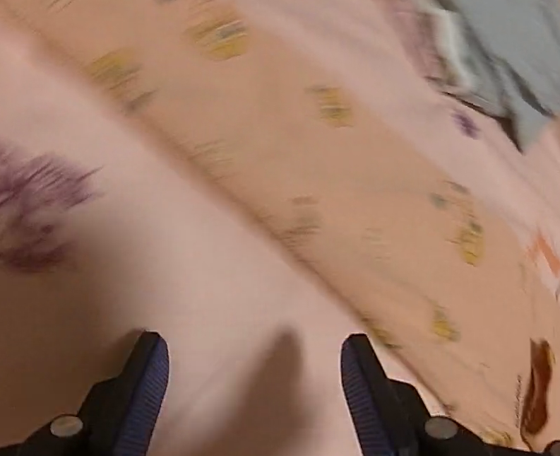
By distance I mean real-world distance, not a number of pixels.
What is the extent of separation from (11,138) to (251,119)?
0.08m

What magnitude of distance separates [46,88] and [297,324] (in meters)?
0.10

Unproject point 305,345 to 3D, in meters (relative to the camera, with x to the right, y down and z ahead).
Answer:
(0.008, 0.036, 0.129)

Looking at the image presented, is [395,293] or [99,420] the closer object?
[99,420]

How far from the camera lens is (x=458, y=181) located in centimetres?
21.8

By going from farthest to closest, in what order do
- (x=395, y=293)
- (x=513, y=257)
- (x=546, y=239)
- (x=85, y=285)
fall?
(x=546, y=239) → (x=513, y=257) → (x=395, y=293) → (x=85, y=285)

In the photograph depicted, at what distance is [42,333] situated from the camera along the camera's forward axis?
0.293ft

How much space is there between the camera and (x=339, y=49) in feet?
0.66

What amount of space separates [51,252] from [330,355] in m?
0.09

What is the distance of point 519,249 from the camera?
0.24m

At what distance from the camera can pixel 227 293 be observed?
0.397 feet

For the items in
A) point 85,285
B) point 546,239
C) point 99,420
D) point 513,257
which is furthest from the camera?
point 546,239

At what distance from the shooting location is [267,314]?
0.13 meters

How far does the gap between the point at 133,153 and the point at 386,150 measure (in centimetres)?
11.4

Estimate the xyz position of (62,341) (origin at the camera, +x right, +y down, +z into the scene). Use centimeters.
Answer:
(-5.2, 2.7, 9.2)

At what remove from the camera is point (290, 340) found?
0.417ft

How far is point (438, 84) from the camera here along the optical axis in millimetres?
250

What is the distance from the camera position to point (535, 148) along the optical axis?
1.074 ft

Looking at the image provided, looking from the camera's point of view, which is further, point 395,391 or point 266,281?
point 266,281

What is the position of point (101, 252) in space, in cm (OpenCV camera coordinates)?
(-4.6, 0.6, 10.5)

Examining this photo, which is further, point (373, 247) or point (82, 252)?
point (373, 247)

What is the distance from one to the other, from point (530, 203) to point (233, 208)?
0.24m

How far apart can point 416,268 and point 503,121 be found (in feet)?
0.65
